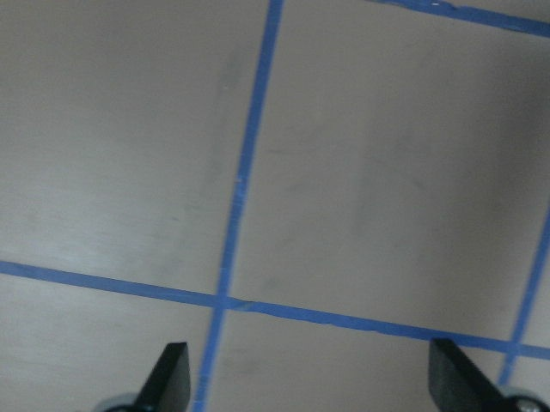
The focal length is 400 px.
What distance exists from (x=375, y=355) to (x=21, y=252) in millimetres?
284

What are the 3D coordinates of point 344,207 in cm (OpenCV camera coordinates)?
(5.0, 0.1, 29.9)

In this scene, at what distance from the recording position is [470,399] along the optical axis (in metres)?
0.11

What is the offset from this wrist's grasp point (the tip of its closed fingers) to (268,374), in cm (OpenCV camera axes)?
(-1.8, 7.7, 15.8)

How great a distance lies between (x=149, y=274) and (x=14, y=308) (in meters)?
0.11

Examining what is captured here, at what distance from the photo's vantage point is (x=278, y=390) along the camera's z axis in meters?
0.32

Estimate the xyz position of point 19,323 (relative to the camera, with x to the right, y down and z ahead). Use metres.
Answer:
(-0.198, 0.090, 0.306)

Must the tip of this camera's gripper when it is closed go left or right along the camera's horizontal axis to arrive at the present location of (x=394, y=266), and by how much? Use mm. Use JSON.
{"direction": "right", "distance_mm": 78}

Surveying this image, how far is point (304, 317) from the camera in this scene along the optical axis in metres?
0.31

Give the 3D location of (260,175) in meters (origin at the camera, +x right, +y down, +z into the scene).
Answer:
(-0.012, -0.022, 0.294)

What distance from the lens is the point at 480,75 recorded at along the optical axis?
287mm

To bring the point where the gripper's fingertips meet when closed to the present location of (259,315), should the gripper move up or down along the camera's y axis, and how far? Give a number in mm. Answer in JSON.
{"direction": "down", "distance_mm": 27}

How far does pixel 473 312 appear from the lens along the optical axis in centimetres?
31.4

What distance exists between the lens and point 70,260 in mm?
300

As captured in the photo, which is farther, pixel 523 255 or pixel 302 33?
pixel 523 255

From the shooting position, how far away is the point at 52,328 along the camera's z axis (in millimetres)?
307

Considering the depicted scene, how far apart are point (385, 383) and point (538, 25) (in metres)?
0.29

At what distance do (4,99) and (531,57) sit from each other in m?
0.38

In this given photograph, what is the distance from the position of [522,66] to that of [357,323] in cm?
22.5

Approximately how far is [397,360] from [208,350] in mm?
150

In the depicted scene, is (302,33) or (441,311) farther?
(441,311)

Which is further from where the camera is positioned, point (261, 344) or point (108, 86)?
point (261, 344)

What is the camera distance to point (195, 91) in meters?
0.28

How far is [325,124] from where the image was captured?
28.9 centimetres

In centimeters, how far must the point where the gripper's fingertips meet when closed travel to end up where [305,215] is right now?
14.8
